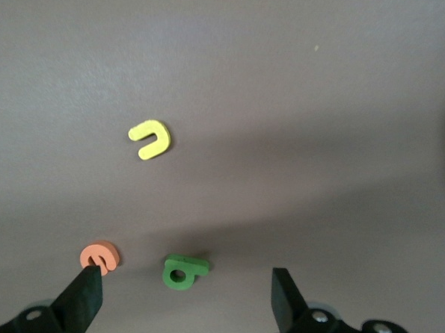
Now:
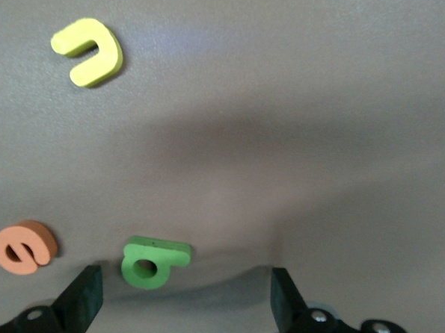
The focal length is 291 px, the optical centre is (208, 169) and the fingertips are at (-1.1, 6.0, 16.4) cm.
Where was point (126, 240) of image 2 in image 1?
[166, 256]
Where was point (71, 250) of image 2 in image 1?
[129, 261]
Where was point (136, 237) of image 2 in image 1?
[173, 254]
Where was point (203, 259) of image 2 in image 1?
[217, 270]
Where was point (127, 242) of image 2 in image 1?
[167, 258]
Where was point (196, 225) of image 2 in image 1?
[213, 248]
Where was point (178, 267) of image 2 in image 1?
[200, 276]
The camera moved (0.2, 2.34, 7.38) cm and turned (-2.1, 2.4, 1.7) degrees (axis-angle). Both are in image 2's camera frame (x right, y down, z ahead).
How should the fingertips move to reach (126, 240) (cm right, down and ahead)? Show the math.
Same point in image 1: (166, 256)
Lens distortion: small
With the camera's turn undone = (166, 256) rotated by (2.1, -2.4, -1.7) degrees = (156, 246)
Shift in x = 156 - 126 = 30 px
Pixels from centre = 156 - 208 = -52 px
Depth = (focal length × move right - pixels from centre × move ahead) / shift = (291 × 0.2 - (-52) × 7.38) / 30 = (58.2 - (-383.76)) / 30 = 441.96 / 30 = 14.7 cm
Right of the camera = (x - centre x) × depth / focal length = (126 - 208) × 14.7 / 291 = -4.1 cm
Down from the camera = (y - centre y) × depth / focal length = (240 - 169) × 14.7 / 291 = 3.6 cm
Offset = (right, down, depth) - fingertips = (-4.1, 3.6, 14.7) - (-1.1, 6.0, 16.4) = (-3.0, -2.4, -1.7) cm
Is that point where the fingertips would close? no
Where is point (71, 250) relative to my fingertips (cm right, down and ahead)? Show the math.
Same point in image 1: (129, 261)
Lens distortion: small
With the camera's turn undone = (129, 261) rotated by (2.1, -2.4, -1.7) degrees = (119, 253)
Shift in x = 119 - 71 = 48 px
Pixels from centre = 119 - 208 = -89 px
Depth = (focal length × move right - pixels from centre × move ahead) / shift = (291 × 0.2 - (-89) × 7.38) / 48 = (58.2 - (-656.82)) / 48 = 715.02 / 48 = 14.9 cm
Right of the camera = (x - centre x) × depth / focal length = (71 - 208) × 14.9 / 291 = -7.0 cm
Down from the camera = (y - centre y) × depth / focal length = (250 - 169) × 14.9 / 291 = 4.1 cm
Offset = (right, down, depth) - fingertips = (-7.0, 4.1, 14.9) - (-1.1, 6.0, 16.4) = (-5.9, -1.9, -1.5) cm
Is that point where the fingertips would close? no
